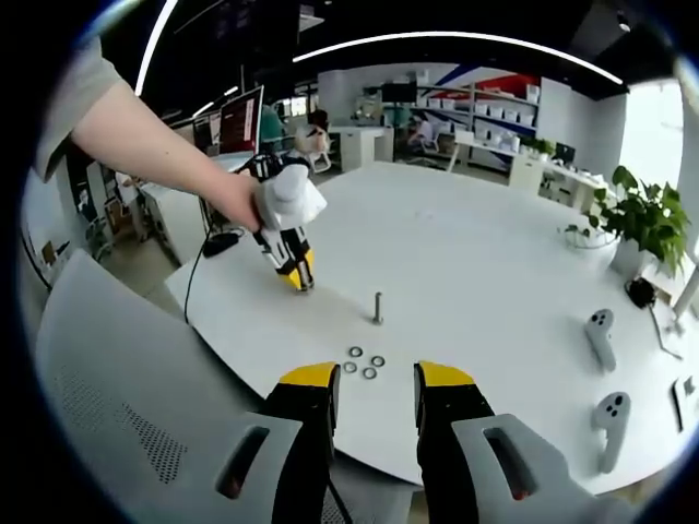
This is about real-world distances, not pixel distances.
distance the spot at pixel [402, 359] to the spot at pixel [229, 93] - 601.9 cm
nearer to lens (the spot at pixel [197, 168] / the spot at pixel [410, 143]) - The spot at pixel [197, 168]
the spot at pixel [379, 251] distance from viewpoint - 49.3 cm
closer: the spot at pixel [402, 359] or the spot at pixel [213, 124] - The spot at pixel [402, 359]
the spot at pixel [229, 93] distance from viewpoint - 351.3 cm
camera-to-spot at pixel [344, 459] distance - 18.2 cm
